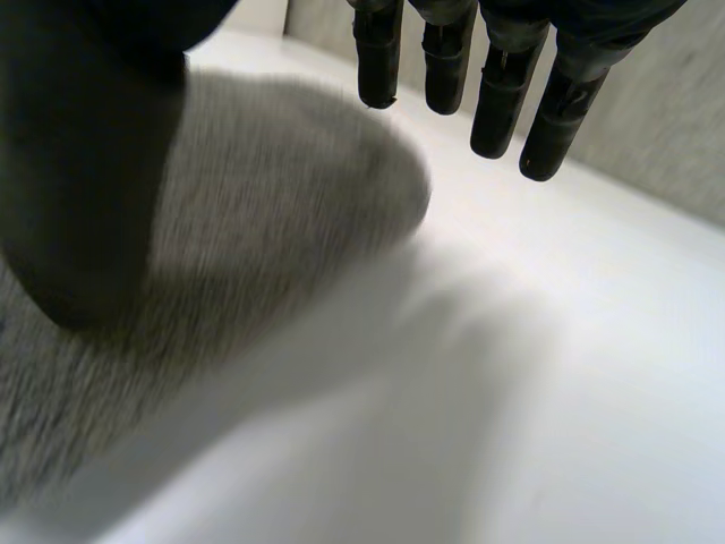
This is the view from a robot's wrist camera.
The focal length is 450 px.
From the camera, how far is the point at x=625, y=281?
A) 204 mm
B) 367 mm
B)
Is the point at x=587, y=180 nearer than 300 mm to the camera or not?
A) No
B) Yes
A)
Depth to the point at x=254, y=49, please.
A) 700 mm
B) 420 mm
A)
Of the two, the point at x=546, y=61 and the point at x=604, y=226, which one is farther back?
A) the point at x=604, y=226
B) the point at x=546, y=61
B)
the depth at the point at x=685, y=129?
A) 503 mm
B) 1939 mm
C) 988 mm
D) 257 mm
A)
